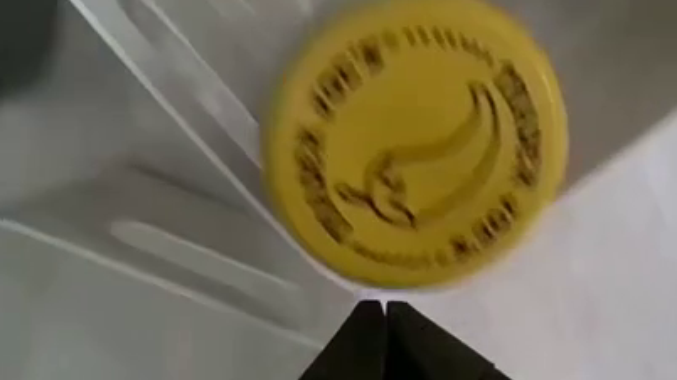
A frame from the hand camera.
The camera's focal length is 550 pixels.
The point at (186, 200) sits 7.9 inches from the camera.
The estimated distance from the point at (576, 211) to the point at (529, 244) is 0.8 inches.
The point at (526, 254) is at a depth of 8.4 inches.
The camera sees the point at (526, 358) at a depth of 8.9 inches.
As the crow flies, the point at (487, 73) to the point at (662, 7) is 5.1 inches.
In camera coordinates, the point at (576, 211) has a depth of 8.1 inches.
Of the point at (662, 7) and the point at (529, 244), the one nearer the lens is the point at (662, 7).
By my estimate, the point at (487, 73) is 3.3 inches from the camera.
